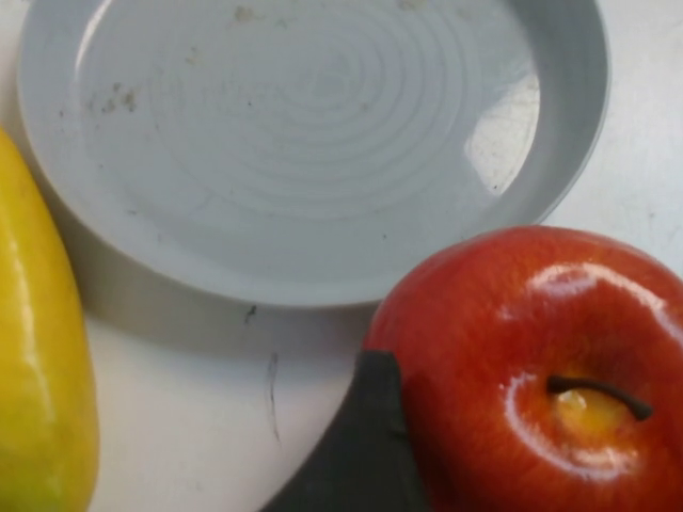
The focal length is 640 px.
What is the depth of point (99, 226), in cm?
19.5
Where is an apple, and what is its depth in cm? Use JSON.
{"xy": [535, 336], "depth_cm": 10.6}
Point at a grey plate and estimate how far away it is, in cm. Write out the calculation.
Location: (285, 152)
Opposite edges: (35, 153), (589, 153)
Apparent size = 589 - 35 = 554 px
True size ≈ 17.4 cm
Depth = focal length × true size / apparent size = 640 × 17.4 / 554 = 20.1 cm
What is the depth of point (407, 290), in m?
0.121
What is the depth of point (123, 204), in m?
0.213
